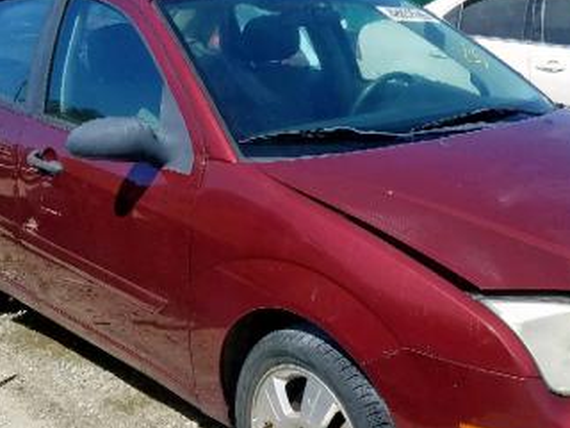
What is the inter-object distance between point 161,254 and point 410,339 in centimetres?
105

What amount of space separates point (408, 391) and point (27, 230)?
6.64 feet

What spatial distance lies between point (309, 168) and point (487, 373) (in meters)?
0.86

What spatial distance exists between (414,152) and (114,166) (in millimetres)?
1009

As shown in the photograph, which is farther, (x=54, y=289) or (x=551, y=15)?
(x=551, y=15)

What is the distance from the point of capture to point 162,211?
9.45ft

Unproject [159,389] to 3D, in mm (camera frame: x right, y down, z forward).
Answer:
(-510, 721, 3865)

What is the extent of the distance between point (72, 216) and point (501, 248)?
1.71 meters

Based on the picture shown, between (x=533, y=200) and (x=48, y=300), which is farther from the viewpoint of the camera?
(x=48, y=300)

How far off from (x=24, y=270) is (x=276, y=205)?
171cm

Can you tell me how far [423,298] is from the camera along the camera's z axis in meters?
2.12

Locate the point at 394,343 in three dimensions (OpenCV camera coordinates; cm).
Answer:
(26, 31, 216)

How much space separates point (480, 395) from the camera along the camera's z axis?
6.70ft

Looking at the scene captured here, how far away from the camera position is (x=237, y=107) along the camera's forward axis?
9.42 ft

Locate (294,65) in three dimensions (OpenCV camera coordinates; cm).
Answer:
(3, -51, 314)

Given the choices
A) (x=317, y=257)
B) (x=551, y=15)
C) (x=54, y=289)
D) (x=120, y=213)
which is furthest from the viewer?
(x=551, y=15)

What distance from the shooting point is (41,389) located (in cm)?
398

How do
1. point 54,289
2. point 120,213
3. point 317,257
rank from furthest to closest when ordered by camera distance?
1. point 54,289
2. point 120,213
3. point 317,257

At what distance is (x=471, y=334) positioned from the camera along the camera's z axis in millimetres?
2043

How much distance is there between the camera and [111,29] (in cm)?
336

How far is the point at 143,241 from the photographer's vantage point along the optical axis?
9.78ft

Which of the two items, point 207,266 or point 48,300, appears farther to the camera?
point 48,300

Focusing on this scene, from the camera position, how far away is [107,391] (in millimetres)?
3897
